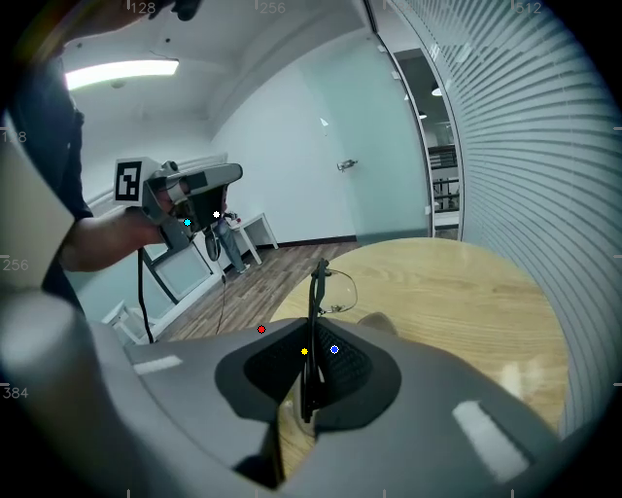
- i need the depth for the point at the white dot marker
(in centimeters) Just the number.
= 22.6
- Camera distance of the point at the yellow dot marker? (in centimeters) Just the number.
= 7.6
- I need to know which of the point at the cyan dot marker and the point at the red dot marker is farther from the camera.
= point at the cyan dot marker
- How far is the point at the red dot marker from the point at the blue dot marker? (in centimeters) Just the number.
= 3.7
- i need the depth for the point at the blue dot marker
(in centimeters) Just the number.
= 6.4
